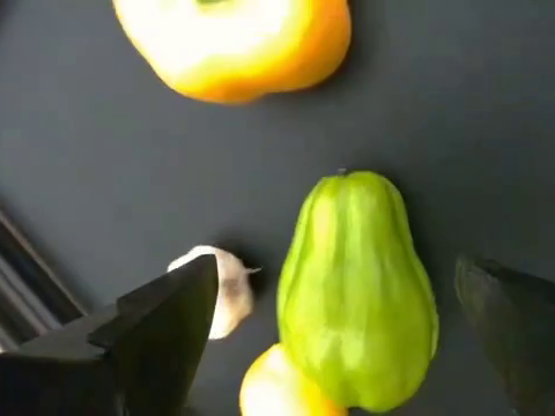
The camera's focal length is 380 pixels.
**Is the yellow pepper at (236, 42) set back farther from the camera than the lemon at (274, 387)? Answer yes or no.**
no

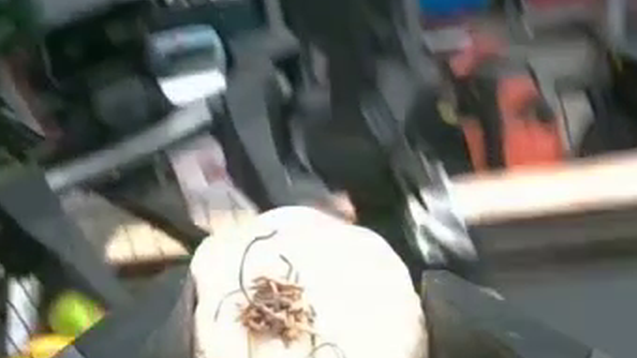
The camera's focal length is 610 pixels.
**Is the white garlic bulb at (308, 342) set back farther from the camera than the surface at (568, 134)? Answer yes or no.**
no

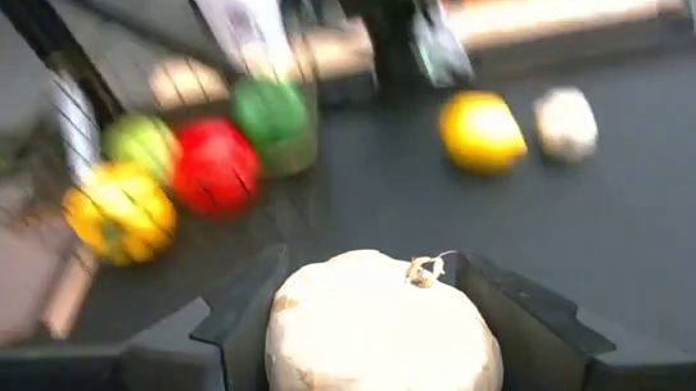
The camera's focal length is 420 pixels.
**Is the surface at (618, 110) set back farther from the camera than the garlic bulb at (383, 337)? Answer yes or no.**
yes

